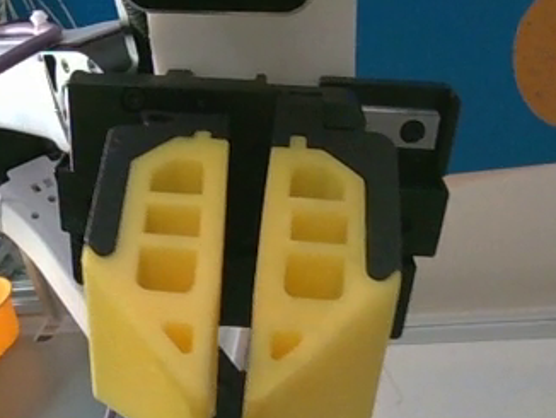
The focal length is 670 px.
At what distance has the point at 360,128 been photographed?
155 millimetres

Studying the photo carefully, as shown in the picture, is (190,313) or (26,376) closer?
(190,313)

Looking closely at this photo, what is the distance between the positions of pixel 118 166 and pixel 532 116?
593mm

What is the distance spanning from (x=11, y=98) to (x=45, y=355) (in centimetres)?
43.9

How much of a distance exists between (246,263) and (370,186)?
51mm

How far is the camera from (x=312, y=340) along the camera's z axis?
0.11m

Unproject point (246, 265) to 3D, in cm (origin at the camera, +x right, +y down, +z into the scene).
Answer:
(-0.9, 1.5, 17.6)

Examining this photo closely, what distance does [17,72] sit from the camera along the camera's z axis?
1.152 feet

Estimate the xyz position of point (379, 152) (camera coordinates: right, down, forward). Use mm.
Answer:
(21, -11, 145)

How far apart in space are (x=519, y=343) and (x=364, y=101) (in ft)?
1.75

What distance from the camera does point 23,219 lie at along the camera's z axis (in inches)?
17.93

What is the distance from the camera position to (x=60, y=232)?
459 mm

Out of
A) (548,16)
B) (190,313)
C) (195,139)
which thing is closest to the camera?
(190,313)

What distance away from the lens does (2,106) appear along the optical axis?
1.257 ft

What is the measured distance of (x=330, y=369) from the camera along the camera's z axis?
11.0 cm

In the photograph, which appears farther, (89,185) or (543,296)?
(543,296)

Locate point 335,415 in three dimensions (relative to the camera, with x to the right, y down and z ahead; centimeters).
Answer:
(1.0, 3.6, 11.5)

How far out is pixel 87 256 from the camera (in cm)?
11.7

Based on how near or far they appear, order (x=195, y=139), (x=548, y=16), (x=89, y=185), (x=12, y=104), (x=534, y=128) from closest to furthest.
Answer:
(x=195, y=139) < (x=89, y=185) < (x=12, y=104) < (x=548, y=16) < (x=534, y=128)

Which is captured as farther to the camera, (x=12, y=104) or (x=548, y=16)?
(x=548, y=16)

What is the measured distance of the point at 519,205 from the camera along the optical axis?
27.67 inches
